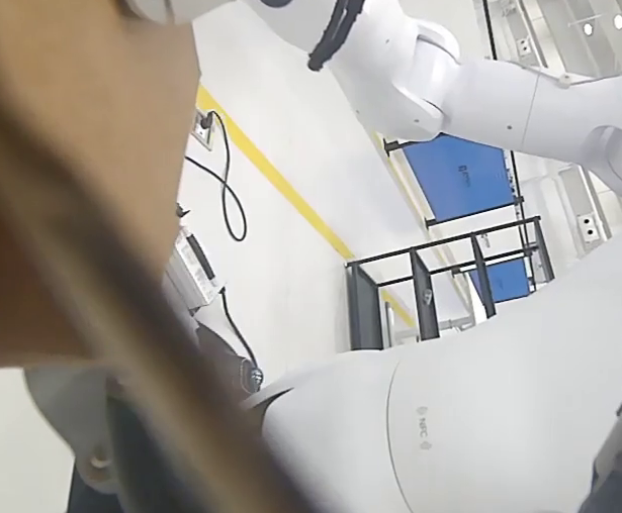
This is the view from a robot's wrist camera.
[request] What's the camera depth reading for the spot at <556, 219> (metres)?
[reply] 4.76
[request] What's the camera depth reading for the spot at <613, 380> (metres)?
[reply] 0.32
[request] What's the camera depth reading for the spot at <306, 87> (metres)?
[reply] 2.87
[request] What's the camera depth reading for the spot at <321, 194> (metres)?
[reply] 2.67
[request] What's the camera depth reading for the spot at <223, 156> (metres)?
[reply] 1.87
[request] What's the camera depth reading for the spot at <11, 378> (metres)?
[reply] 0.34
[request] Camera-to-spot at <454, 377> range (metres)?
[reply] 0.44
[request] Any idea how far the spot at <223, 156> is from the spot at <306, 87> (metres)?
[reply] 1.21
